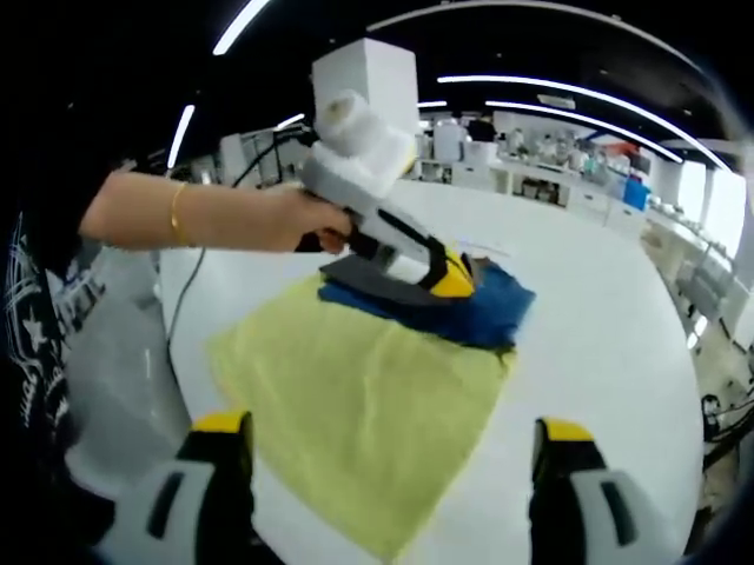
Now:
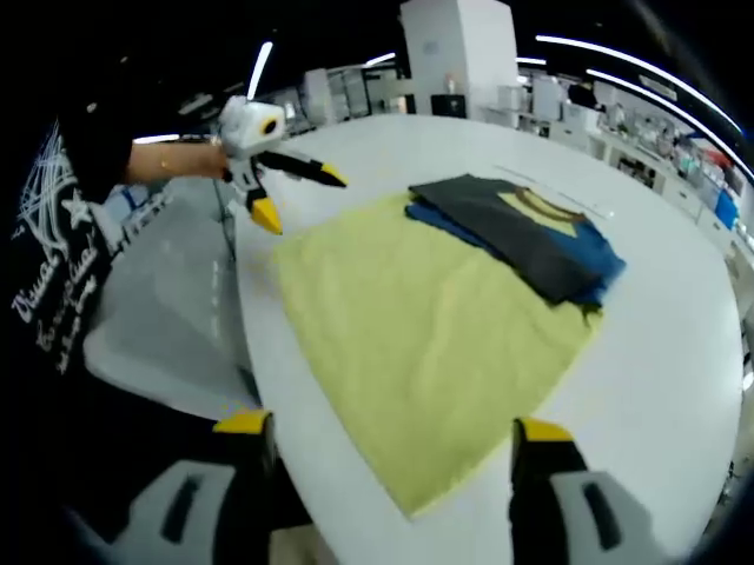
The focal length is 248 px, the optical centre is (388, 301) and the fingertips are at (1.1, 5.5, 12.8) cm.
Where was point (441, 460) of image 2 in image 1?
[400, 513]
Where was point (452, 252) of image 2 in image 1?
[367, 328]
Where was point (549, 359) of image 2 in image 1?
[474, 406]
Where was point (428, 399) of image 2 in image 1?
[371, 466]
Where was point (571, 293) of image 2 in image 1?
[484, 341]
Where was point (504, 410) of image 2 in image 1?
[440, 463]
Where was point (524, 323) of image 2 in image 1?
[445, 378]
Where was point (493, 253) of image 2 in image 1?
[403, 323]
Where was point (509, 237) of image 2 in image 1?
[417, 303]
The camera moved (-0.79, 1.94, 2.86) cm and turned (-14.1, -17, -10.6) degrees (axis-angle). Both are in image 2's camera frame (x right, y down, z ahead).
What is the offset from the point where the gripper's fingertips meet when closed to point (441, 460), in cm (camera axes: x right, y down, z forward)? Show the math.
In image 1: (400, 513)
Lens distortion: too large to triangulate
Estimated depth ≈ 14.3 cm
Right of the camera ≈ 3.7 cm
Down from the camera ≈ 10.9 cm
Offset = (right, down, depth) - fingertips = (3.7, 10.9, 14.3) - (1.1, 5.5, 12.8) = (2.6, 5.4, 1.5) cm
Between the fingers? no
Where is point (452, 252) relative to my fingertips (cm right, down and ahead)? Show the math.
In image 1: (367, 328)
Lens distortion: too large to triangulate
Estimated depth ≈ 28.2 cm
Right of the camera ≈ 7.6 cm
Down from the camera ≈ -5.8 cm
Offset = (right, down, depth) - fingertips = (7.6, -5.8, 28.2) - (1.1, 5.5, 12.8) = (6.5, -11.3, 15.4) cm
Between the fingers? no
